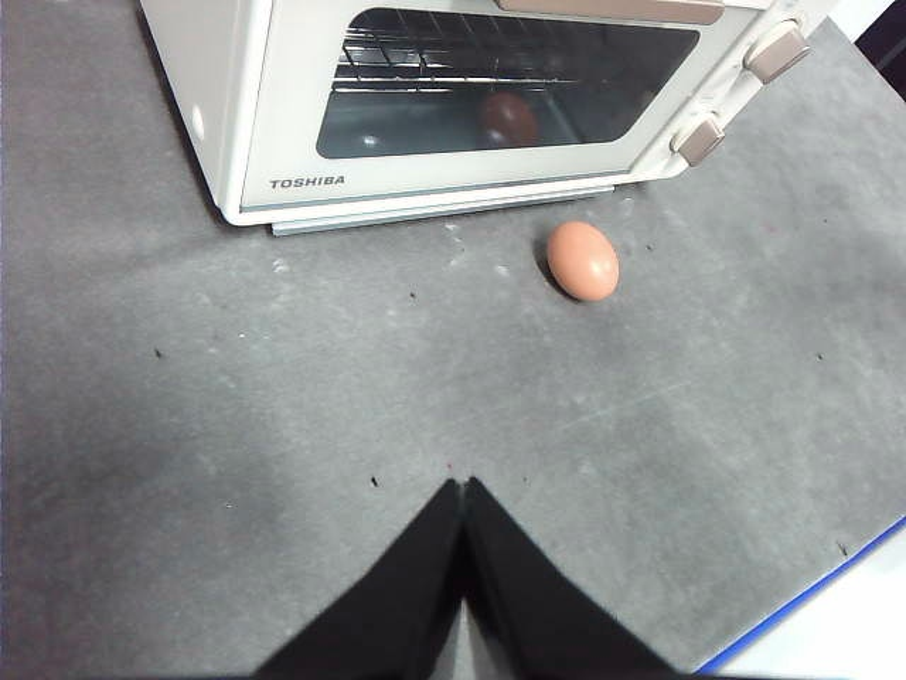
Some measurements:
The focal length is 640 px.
[request] Find the true width of the egg near (583,262).
(A) 28.7 cm (B) 4.8 cm (C) 15.8 cm (D) 8.7 cm
[reply] B
[request] camera to the egg near (583,262) distance pls
(A) 43.3 cm (B) 29.6 cm
[reply] A
